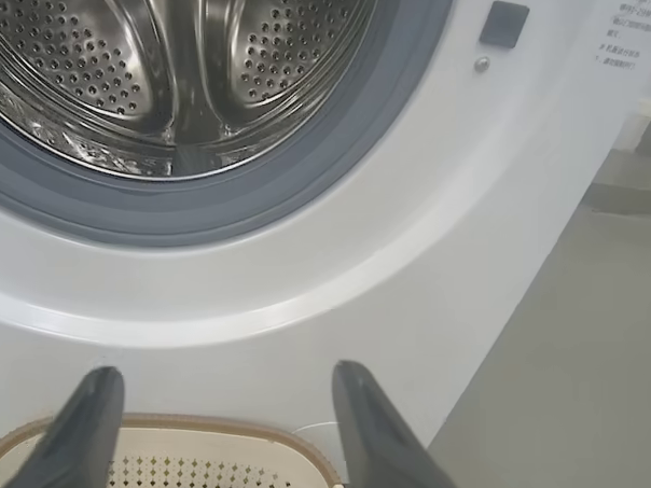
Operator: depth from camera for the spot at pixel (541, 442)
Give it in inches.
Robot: Approx. 25.5 inches
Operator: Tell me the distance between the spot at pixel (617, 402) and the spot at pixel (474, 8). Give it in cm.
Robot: Approx. 63.6 centimeters
